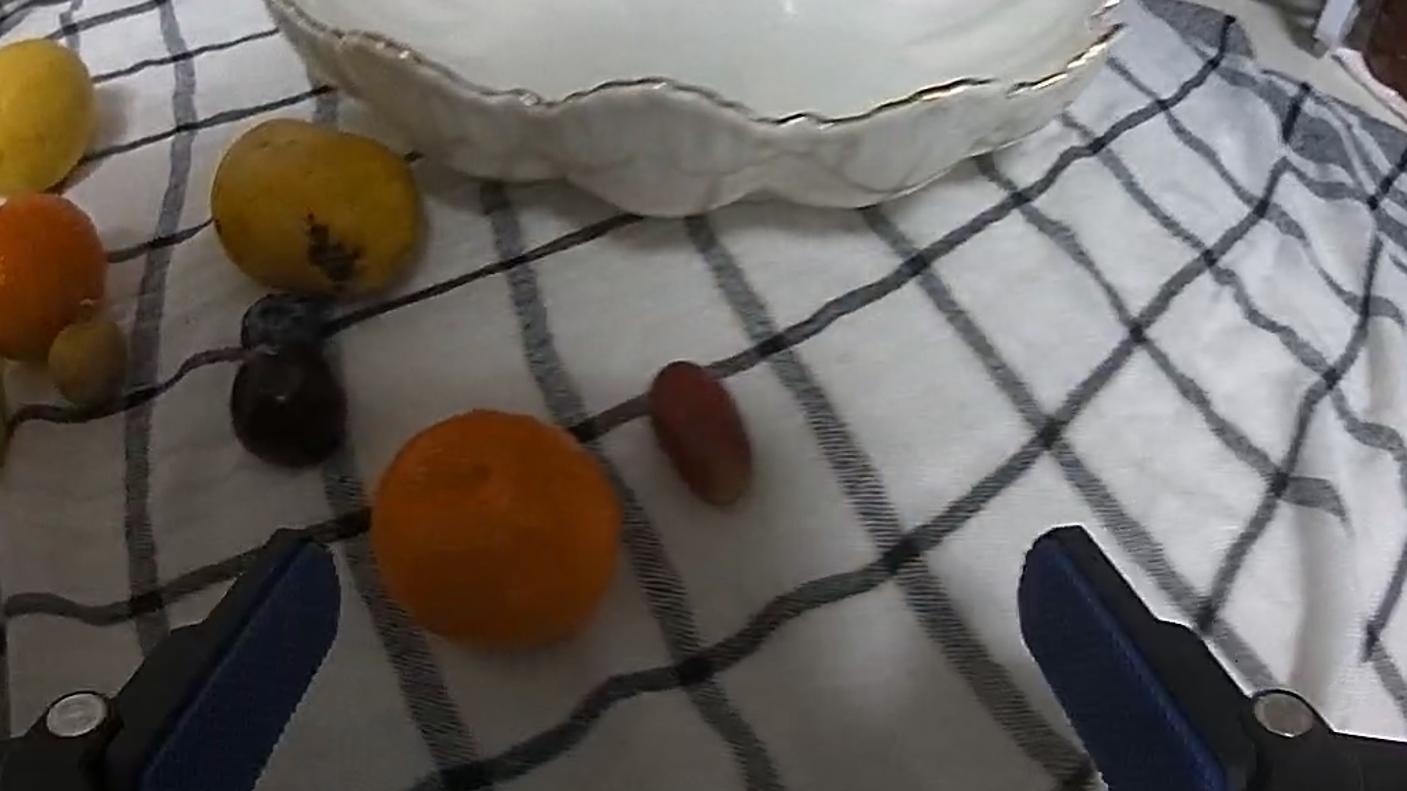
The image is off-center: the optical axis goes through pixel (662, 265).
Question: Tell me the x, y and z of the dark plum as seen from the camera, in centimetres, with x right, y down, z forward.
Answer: (-8.4, 2.5, 16.9)

